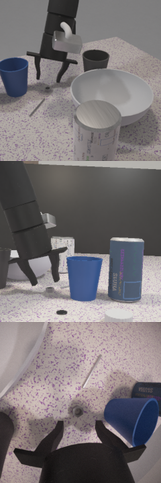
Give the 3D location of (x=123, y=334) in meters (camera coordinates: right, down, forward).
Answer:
(0.105, -0.157, 0.157)

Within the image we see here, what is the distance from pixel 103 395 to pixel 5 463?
0.241 metres

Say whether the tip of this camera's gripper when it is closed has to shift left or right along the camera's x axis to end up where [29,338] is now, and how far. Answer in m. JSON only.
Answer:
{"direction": "left", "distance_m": 0.066}

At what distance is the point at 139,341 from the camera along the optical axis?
0.179 meters

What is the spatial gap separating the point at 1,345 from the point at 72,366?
0.122 m

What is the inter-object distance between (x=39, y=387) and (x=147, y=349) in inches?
12.13

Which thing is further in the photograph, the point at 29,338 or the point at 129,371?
the point at 129,371

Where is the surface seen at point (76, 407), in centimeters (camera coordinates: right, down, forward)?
(-0.5, 0.8, 13.6)

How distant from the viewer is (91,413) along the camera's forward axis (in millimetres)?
156

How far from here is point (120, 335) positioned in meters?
0.154

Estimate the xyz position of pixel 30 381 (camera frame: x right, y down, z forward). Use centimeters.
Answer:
(-7.0, -3.0, 11.5)

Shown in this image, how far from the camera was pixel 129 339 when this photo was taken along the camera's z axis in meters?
0.164

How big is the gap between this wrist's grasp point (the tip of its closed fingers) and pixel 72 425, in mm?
25

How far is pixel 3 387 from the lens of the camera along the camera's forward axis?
0.264 feet

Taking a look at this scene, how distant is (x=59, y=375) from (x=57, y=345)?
0.164ft

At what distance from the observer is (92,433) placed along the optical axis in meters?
0.164

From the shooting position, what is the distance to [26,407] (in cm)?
11.8

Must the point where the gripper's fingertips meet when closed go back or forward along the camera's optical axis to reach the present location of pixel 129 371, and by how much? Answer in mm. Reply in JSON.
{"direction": "forward", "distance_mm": 48}

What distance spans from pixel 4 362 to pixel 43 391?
0.252 ft

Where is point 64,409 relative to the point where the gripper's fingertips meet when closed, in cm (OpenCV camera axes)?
(-2.4, -2.0, 1.2)

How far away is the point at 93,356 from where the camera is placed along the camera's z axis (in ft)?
0.463

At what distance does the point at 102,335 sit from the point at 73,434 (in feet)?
0.633

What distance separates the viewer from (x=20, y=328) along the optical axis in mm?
84

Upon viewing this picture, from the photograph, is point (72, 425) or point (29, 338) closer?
point (29, 338)
